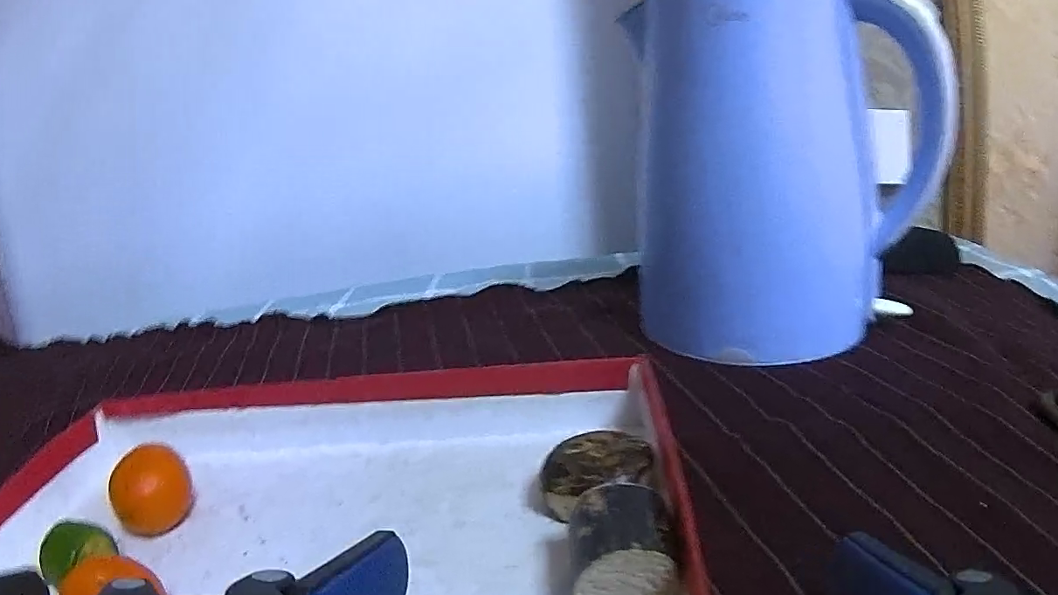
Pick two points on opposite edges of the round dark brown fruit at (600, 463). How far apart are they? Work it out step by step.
True size ≈ 4.4 cm
Edges: (542, 492), (646, 441)
Apparent size = √((646 − 542)² + (492 − 441)²) = 116 px
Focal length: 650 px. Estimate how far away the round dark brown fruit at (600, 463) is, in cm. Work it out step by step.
Depth = focal length × true size / apparent size = 650 × 4.4 / 116 = 24.7 cm
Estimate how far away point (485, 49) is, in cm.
74.4
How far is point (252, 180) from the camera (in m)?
0.797
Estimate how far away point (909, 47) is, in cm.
33.0
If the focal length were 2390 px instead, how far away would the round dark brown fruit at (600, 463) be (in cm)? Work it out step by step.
Depth = focal length × true size / apparent size = 2390 × 4.4 / 116 = 90.7 cm
